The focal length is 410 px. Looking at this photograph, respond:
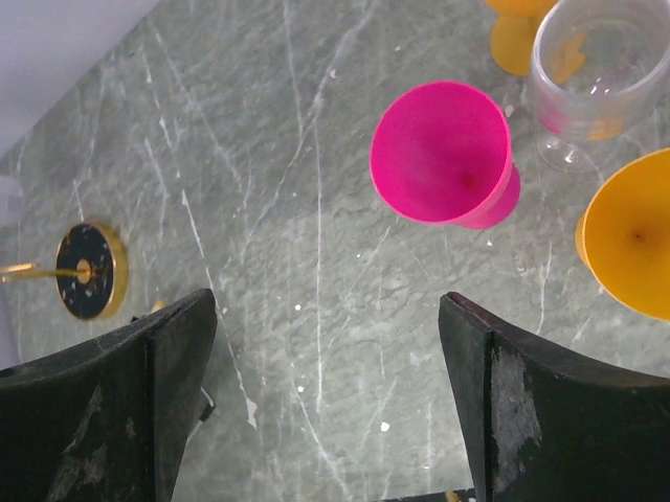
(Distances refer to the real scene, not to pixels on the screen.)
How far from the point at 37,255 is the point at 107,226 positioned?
20.9cm

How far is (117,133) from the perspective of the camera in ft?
2.040

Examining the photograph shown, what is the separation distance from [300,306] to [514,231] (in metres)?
0.242

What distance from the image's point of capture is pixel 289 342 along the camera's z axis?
48.0cm

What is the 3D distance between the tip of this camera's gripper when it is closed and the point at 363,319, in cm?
29.5

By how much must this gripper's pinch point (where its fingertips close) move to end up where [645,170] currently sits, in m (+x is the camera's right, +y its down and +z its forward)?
(0.152, -0.055, 0.051)

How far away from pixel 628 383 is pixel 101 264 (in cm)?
67.9

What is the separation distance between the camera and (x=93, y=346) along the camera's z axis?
88 millimetres

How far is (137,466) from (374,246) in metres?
0.355

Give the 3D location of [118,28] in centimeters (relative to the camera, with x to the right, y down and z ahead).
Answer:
(-33.1, -32.5, 60.2)

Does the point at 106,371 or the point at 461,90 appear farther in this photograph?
the point at 461,90

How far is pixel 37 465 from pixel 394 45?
446 millimetres

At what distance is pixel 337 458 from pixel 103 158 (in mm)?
557

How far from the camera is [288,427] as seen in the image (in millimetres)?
481

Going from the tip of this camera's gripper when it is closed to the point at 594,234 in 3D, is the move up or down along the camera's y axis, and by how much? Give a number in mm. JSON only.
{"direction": "up", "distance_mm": 24}

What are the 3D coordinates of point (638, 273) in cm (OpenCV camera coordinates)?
(17.8, 1.5, 24.5)

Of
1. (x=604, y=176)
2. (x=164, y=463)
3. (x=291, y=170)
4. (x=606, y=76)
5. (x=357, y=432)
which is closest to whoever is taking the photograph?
(x=164, y=463)

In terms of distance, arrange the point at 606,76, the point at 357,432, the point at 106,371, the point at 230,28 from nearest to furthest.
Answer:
the point at 106,371 → the point at 606,76 → the point at 357,432 → the point at 230,28

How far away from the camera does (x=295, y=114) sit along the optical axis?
477mm

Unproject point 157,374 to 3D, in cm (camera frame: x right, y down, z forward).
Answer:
(-4.5, 3.1, 9.9)

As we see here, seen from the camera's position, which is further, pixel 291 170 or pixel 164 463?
pixel 291 170

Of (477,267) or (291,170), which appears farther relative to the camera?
(291,170)

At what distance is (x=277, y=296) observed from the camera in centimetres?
48.8

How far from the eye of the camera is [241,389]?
20.19 inches

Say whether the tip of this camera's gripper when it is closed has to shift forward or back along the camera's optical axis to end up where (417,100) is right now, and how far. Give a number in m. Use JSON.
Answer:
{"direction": "forward", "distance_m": 0.104}

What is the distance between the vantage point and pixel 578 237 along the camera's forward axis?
1.127 feet

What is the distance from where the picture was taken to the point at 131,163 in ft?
1.994
